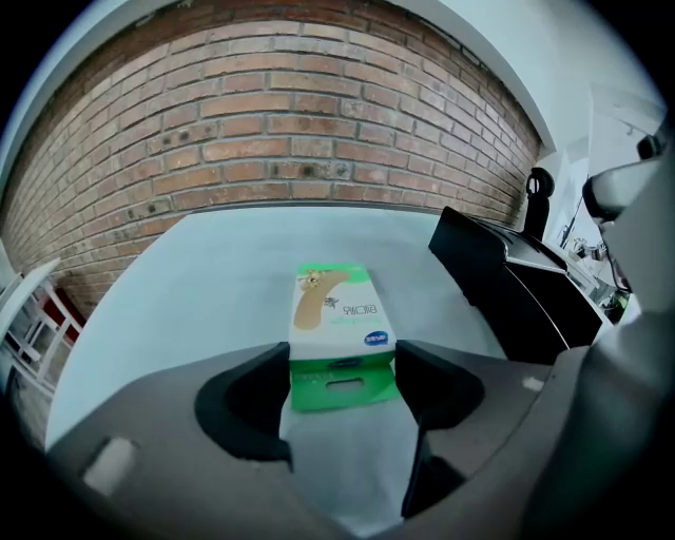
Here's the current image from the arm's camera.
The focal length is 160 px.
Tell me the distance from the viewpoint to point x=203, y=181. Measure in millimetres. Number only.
325
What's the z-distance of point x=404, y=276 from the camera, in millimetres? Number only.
196
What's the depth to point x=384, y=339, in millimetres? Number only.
90
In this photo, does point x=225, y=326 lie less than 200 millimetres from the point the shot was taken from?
Yes
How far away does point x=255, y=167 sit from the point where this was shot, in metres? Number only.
0.352
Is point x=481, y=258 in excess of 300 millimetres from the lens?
No
